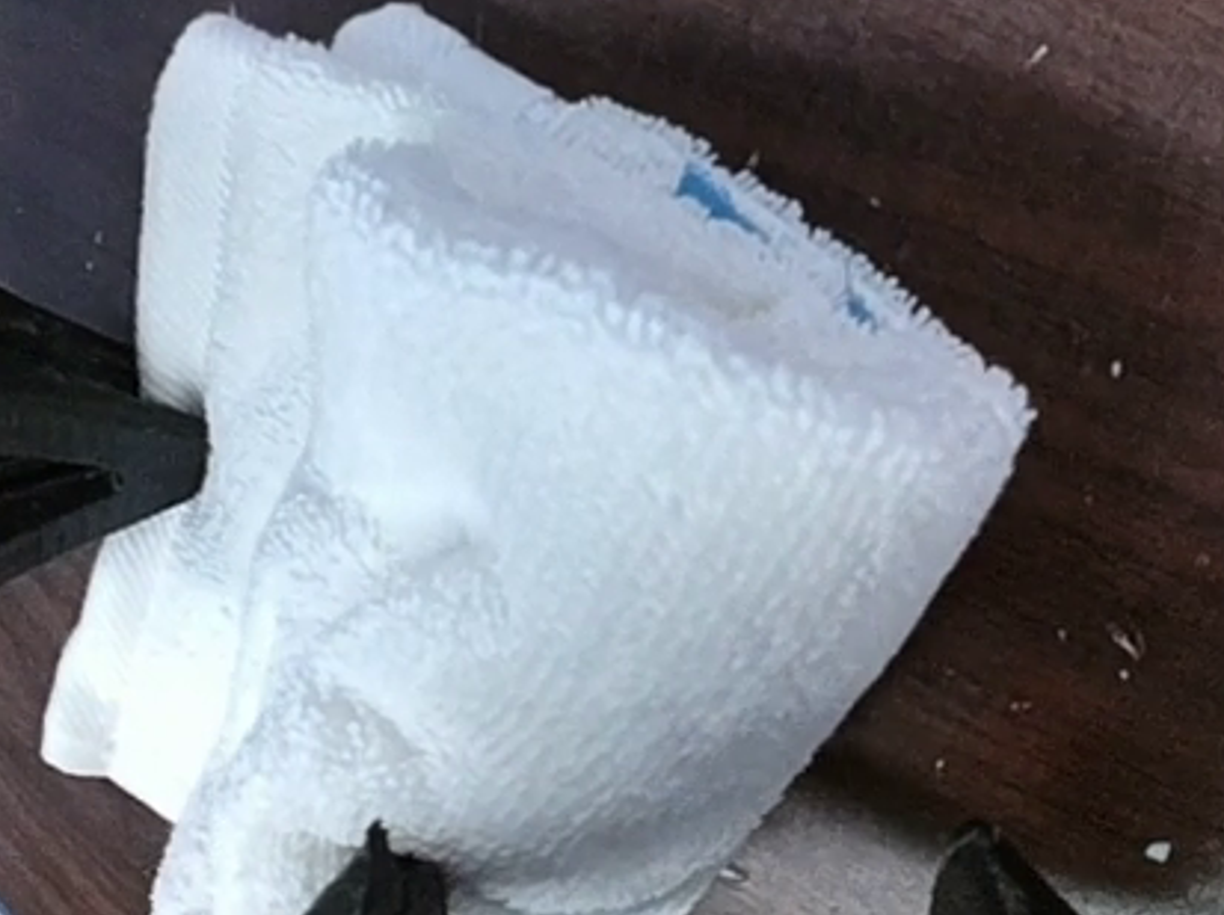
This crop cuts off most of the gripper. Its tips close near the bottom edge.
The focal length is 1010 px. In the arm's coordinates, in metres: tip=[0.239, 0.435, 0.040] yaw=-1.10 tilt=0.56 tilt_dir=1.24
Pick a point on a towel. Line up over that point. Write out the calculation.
Towel: at (603, 472)
Going straight down, the gripper lands at: (683, 878)
Error right in the picture: about 0.002 m
Error up in the picture: about 0.045 m
Picture right, in the arm's axes = (cos(yaw), sin(yaw)) = (cos(-1.10), sin(-1.10)) = (0.454, -0.891)
Picture up, in the arm's axes = (-sin(yaw), cos(yaw)) = (0.891, 0.454)
Move = error right * picture right + error up * picture up = 0.002 * (0.454, -0.891) + 0.045 * (0.891, 0.454) = (0.041, 0.019) m
Target = tip + move = (0.239, 0.435) + (0.041, 0.019) = (0.280, 0.454) m
Length of the move = sqrt(0.041^2 + 0.019^2) = 0.045 m
Already lined up (within 0.02 m)? 0.045 >= 0.02, so no
